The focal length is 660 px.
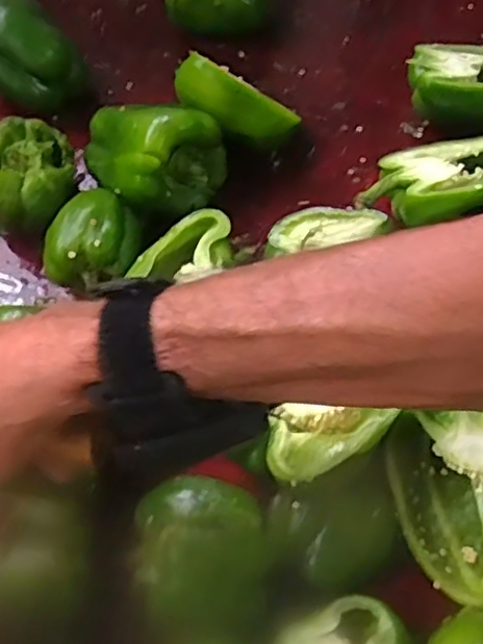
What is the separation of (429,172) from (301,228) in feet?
0.315

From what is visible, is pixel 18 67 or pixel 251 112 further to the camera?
pixel 18 67

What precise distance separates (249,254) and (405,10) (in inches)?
10.62

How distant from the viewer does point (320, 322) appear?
225 mm

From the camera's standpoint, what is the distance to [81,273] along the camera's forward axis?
43.7 cm

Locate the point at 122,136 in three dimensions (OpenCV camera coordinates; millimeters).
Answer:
(-79, -125, 445)

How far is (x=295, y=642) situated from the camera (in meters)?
0.337

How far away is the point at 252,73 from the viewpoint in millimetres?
545

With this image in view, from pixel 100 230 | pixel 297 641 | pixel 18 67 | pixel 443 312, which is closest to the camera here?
pixel 443 312

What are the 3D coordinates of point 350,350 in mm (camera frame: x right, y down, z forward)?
(37, 9, 225)

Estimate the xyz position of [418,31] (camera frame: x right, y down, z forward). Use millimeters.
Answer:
(148, -243, 536)

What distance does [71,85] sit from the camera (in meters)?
0.515

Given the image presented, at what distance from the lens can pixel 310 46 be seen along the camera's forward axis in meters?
0.534

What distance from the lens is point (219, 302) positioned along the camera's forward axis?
0.242 meters

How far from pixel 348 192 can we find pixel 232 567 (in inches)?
11.12

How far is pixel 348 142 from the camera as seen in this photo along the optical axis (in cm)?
50.2

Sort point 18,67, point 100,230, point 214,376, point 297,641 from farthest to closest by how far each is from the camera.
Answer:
point 18,67 → point 100,230 → point 297,641 → point 214,376

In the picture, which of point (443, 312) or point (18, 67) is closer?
point (443, 312)

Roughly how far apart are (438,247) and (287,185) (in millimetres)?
295

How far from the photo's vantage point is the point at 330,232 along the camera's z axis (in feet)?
1.390

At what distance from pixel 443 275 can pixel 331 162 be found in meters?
0.306

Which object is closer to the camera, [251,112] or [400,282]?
[400,282]

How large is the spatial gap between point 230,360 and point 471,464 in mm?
185
